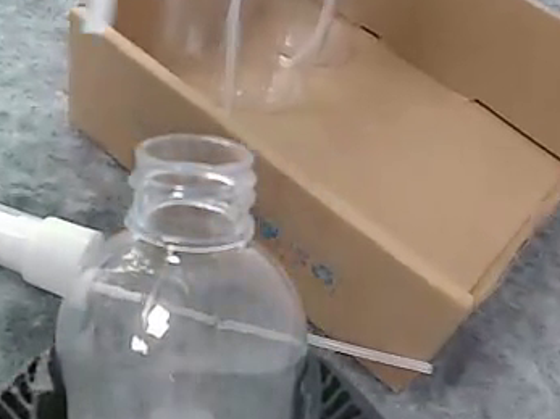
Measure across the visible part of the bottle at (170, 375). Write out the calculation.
Real size ≈ 3.9 cm
Edges: (63, 371), (295, 380)
Apparent size = √((295 − 63)² + (380 − 371)²) = 232 px
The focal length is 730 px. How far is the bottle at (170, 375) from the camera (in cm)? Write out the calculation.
Distance from the camera = focal length × real size / apparent size = 730 × 3.9 / 232 = 12.3 cm
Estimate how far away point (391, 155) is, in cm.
30.0
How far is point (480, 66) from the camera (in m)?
0.315
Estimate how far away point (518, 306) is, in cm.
26.8
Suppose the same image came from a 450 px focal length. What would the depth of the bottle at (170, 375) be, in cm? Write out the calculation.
Distance from the camera = focal length × real size / apparent size = 450 × 3.9 / 232 = 7.6 cm
